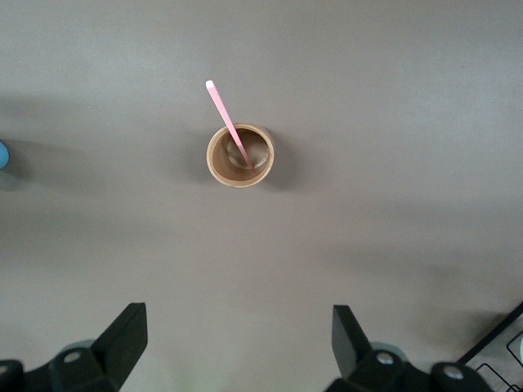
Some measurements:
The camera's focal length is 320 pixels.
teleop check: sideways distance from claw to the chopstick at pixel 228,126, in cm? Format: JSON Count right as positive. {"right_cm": -2.8}
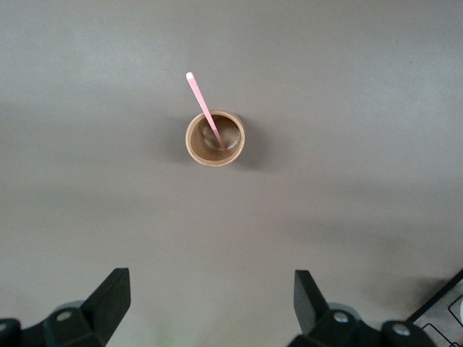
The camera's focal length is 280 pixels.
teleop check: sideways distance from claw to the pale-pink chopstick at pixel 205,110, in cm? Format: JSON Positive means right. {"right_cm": -2.4}
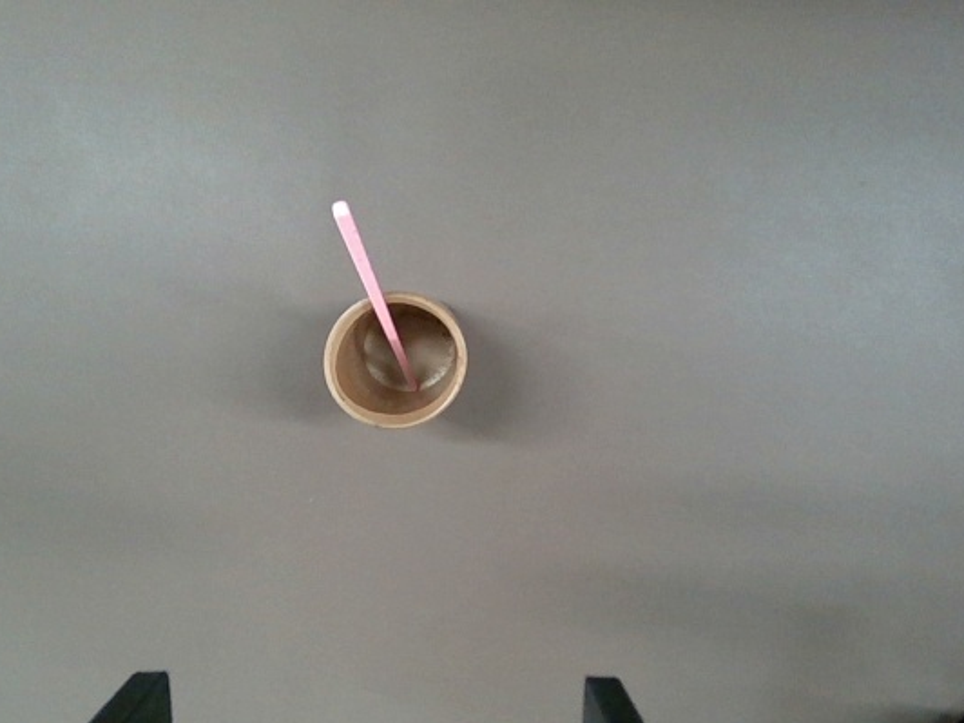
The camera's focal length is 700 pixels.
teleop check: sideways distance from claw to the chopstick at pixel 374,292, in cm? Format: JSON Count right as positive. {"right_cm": -1.8}
